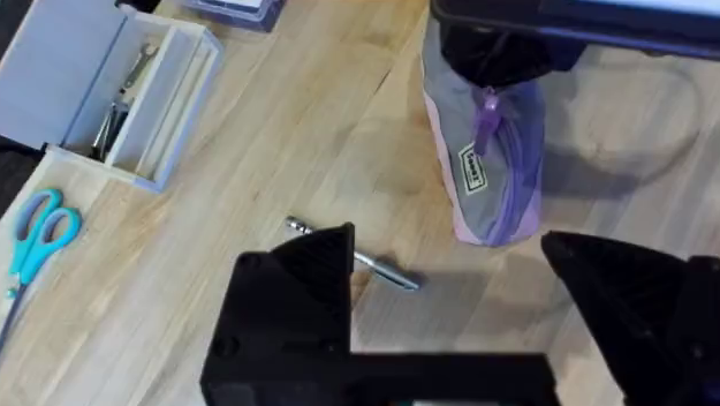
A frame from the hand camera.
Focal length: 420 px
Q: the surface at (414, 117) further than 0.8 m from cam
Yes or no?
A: No
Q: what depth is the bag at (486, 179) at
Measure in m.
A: 0.319 m.
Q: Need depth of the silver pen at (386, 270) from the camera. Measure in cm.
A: Looks like 37.5 cm.
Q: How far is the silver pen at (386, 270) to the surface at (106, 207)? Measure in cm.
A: About 32.5 cm.
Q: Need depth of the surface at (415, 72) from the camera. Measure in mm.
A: Somewhere near 429 mm.
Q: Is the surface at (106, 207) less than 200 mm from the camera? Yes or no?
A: No
